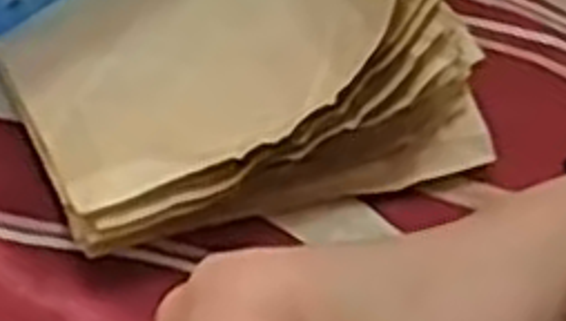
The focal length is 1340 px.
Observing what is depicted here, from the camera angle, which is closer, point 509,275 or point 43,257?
point 509,275

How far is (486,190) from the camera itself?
452 millimetres

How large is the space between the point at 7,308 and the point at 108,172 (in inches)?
2.40

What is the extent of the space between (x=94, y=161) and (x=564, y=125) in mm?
163

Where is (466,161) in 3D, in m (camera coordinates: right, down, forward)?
(0.062, 0.000, 0.449)

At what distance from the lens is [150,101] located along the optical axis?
0.442 m

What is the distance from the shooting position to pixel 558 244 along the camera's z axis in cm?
30.2

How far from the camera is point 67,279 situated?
437mm

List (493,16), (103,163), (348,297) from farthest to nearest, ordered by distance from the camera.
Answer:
(493,16) > (103,163) > (348,297)

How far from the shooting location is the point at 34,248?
0.440 meters

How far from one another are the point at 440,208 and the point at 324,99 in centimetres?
6.0

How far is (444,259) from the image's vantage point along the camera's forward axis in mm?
288

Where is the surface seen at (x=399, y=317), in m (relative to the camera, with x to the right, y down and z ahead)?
(0.024, 0.032, 0.272)

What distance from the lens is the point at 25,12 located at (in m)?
0.481

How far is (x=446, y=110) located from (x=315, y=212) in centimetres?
5.6

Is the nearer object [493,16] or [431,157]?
[431,157]

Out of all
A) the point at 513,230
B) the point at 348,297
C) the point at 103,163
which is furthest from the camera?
the point at 103,163

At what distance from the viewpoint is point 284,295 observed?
264 millimetres

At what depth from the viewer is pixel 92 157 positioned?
1.363 feet

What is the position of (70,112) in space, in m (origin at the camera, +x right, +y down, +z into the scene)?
(-0.068, -0.015, 0.437)

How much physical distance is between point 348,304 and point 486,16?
25.8 centimetres

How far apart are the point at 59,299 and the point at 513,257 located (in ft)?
0.617

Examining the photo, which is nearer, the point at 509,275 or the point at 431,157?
the point at 509,275
